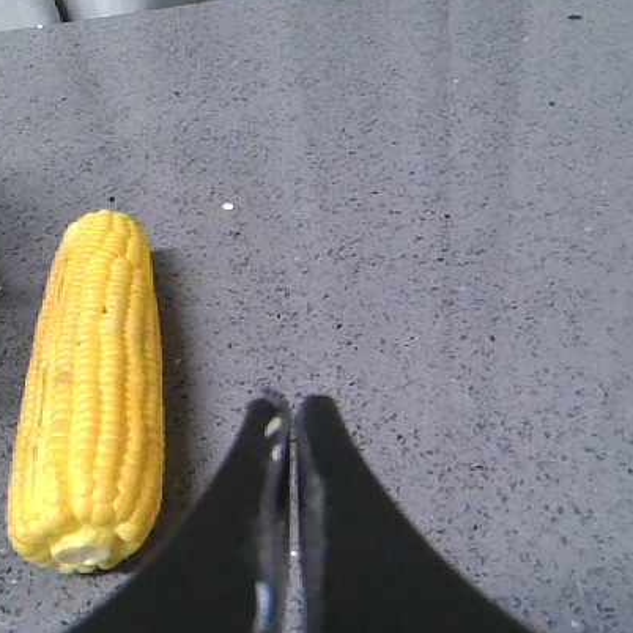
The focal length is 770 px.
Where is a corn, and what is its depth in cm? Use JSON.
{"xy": [87, 455], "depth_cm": 24.8}
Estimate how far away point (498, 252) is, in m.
0.357
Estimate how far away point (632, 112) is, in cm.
42.4
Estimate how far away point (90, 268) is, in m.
0.314
